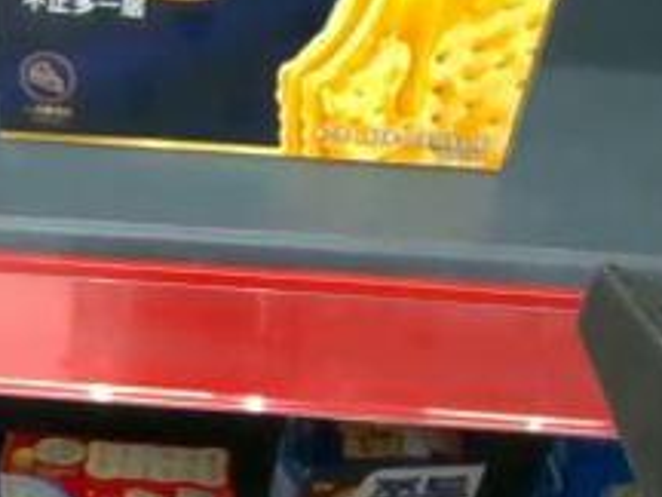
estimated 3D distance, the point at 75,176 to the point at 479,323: 13.3 centimeters
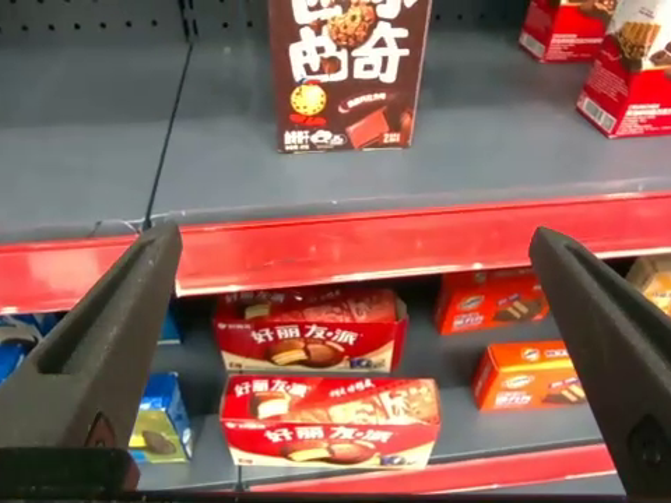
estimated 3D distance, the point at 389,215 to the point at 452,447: 42.5 centimeters
